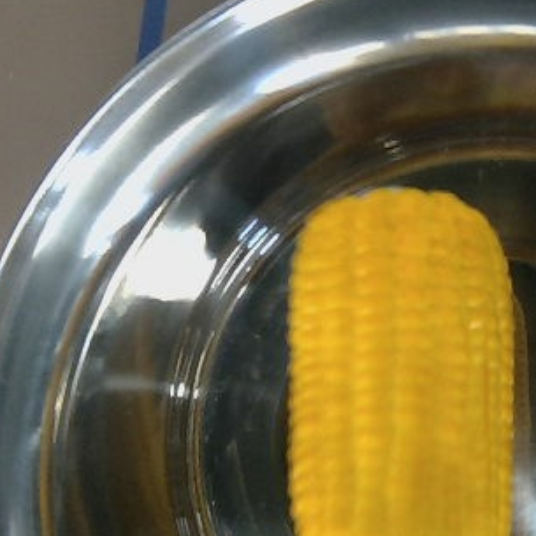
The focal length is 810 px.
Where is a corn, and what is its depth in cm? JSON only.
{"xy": [401, 292], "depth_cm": 18.4}
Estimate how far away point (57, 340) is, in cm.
20.3
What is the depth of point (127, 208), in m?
0.194
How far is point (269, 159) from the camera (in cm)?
20.8
